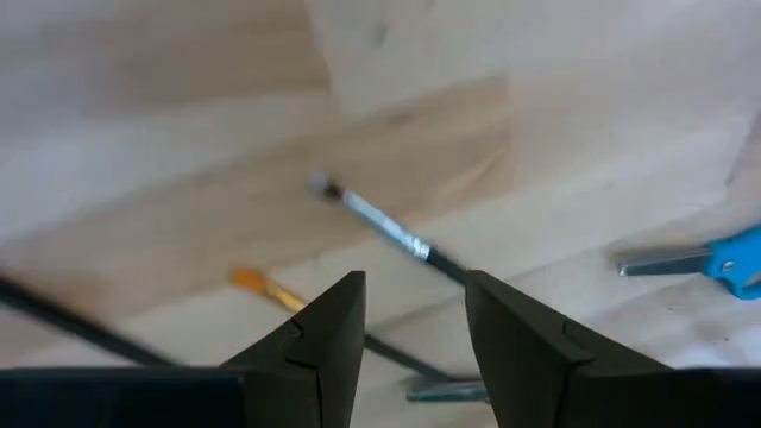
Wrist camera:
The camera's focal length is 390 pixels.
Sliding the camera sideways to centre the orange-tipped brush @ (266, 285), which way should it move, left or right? Left.
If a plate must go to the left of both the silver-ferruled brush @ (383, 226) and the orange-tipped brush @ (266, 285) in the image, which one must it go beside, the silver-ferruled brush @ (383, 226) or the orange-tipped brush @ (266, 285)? The orange-tipped brush.
